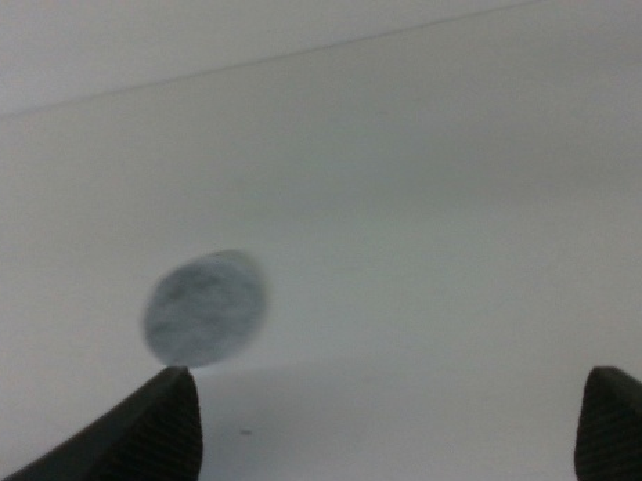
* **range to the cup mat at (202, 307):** 0.45 m
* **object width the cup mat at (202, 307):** 0.10 m
